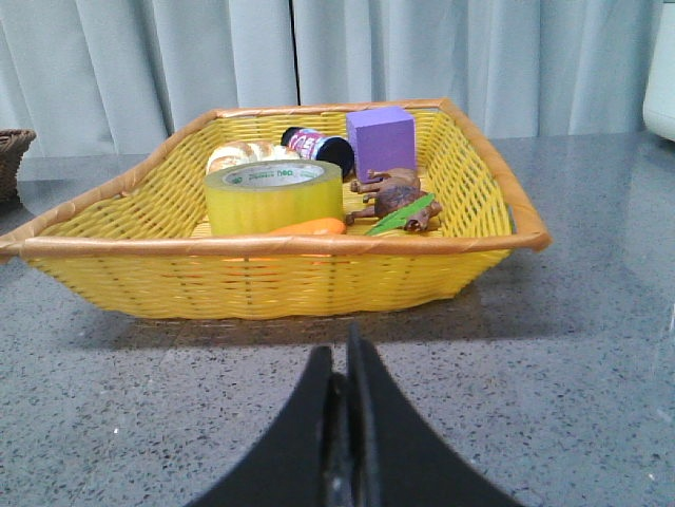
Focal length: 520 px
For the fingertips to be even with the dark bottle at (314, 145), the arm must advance 43.0 centimetres.
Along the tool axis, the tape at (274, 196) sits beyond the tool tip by 25.8 centimetres.
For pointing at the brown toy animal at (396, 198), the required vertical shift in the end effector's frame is down.
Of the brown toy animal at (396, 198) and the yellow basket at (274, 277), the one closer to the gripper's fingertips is the yellow basket.
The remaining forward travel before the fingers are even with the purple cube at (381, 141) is 42.0 centimetres.
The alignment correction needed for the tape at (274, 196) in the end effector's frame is 4.7 centimetres left and 2.9 centimetres down.
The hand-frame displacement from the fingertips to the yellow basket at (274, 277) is 3.7 centimetres left, 4.8 centimetres down and 16.2 centimetres forward.
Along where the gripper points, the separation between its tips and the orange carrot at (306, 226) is 20.9 centimetres.
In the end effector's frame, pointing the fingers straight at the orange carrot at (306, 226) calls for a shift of 2.2 centimetres left and 3.4 centimetres down.
